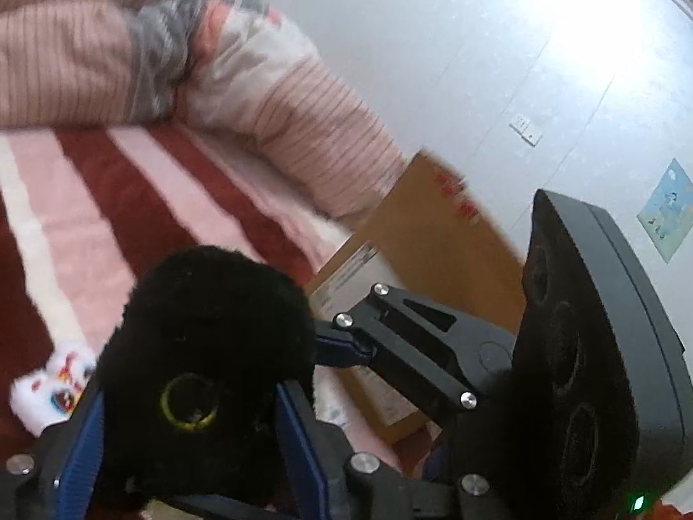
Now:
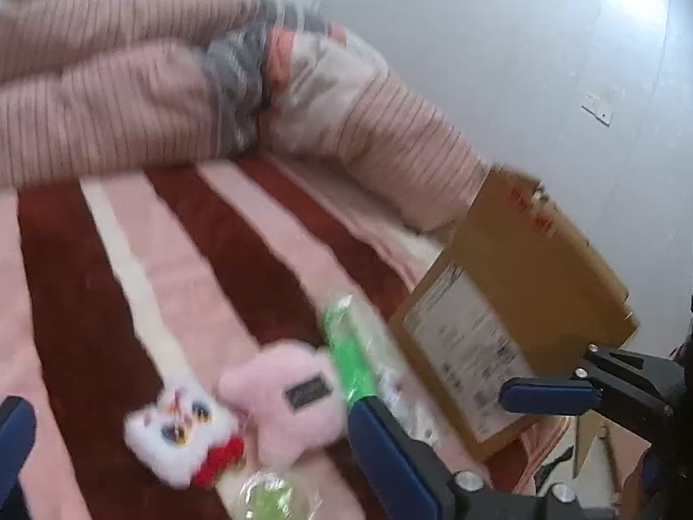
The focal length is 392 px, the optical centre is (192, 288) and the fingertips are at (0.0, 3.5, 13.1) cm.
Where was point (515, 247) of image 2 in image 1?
[436, 231]
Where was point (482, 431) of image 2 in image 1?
[389, 414]
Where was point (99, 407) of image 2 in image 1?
out of view
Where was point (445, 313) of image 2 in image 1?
[356, 292]
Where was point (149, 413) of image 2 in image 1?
[38, 378]
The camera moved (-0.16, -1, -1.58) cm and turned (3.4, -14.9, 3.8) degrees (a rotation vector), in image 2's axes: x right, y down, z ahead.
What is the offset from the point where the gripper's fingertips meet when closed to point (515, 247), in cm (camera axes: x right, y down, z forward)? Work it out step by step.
In image 1: (436, 231)
Lens distortion: too large to triangulate
Depth by eye: about 18.9 cm
Right of the camera: about 21.0 cm
Down from the camera: about -2.6 cm
From the fingertips = (right, down, depth) - fingertips = (21.0, -2.6, 18.9) - (0.0, 3.5, 13.1) = (21.0, -6.1, 5.8) cm
Between the fingers? no
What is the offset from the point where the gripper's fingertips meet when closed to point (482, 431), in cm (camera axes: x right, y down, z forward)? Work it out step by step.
In image 1: (389, 414)
Lens distortion: too large to triangulate
Depth by eye: about 22.8 cm
Right of the camera: about 22.6 cm
Down from the camera: about 11.2 cm
From the fingertips = (right, down, depth) - fingertips = (22.6, 11.2, 22.8) - (0.0, 3.5, 13.1) = (22.6, 7.7, 9.7) cm
Between the fingers? no
